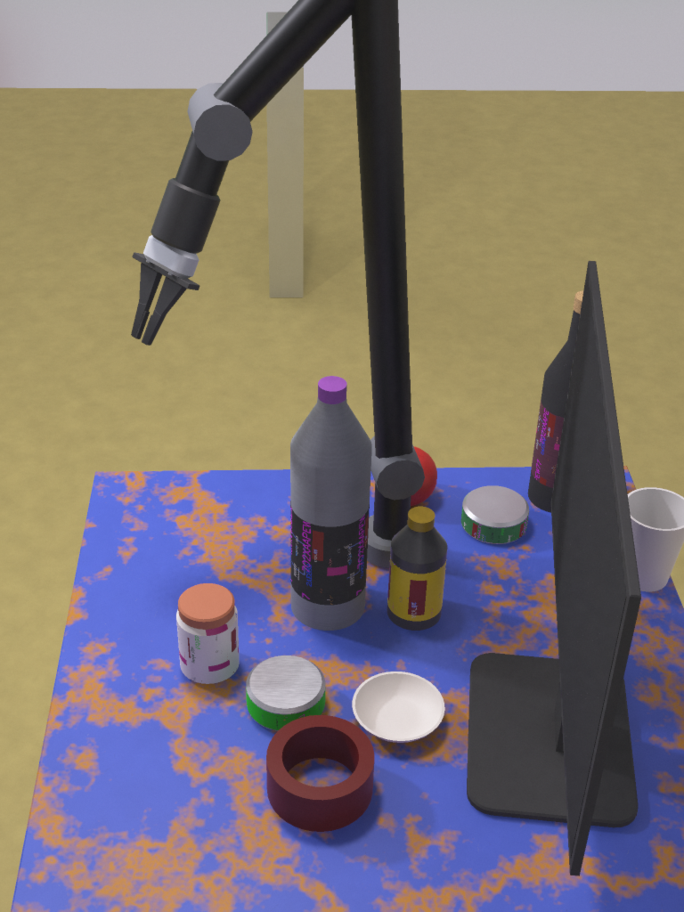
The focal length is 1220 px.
Query: Need to know the nearer one: the can seen at 494,515 or the monitor seen at 587,635.
Options: the can | the monitor
Result: the monitor
Query: Estimate the distance between the camera and the bottle seen at 417,573.
Options: 1.0 ft | 2.1 ft | 4.5 ft
Result: 4.5 ft
Query: Nearer to camera: the cup seen at 653,541, or the point at 91,332?
Options: the cup seen at 653,541 | the point at 91,332
Result: the cup seen at 653,541
Query: Need the farther of the point at 65,481 and the point at 323,740 from the camera.
Options: the point at 323,740 | the point at 65,481
Result: the point at 65,481
Query: How far away from the viewer does the point at 269,22 sit?
Options: 8.1 ft | 12.8 ft
Result: 12.8 ft
